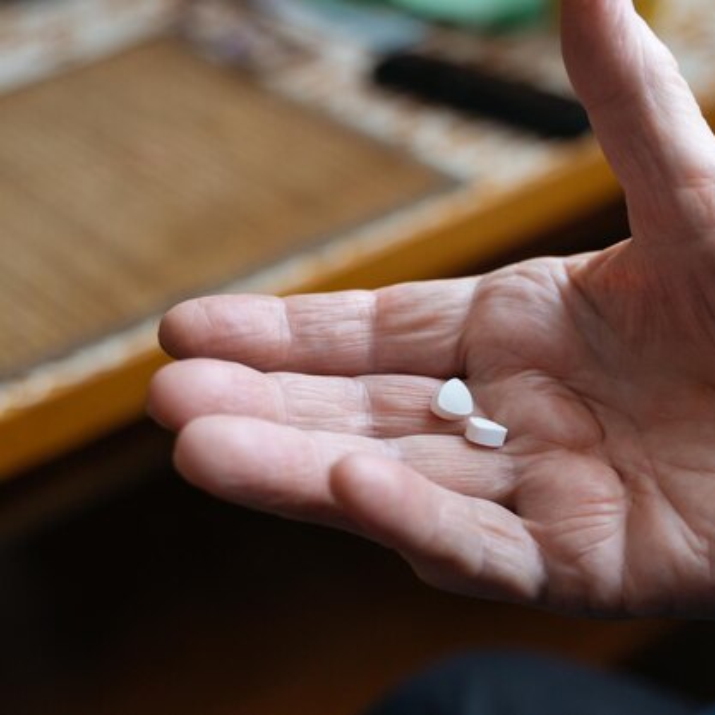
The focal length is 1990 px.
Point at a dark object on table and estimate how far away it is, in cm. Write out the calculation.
Location: (482, 95)
Edge pixels: (378, 64), (588, 127)
Size in pixels = sqrt((588 - 378)^2 + (127 - 64)^2) = 219 px
Physical size: about 11.5 cm
Distance from the camera = focal length * physical size / size in pixels = 1990 * 11.5 / 219 = 104.5 cm
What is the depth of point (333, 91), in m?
1.080
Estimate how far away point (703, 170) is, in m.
0.684
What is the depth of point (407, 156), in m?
0.996
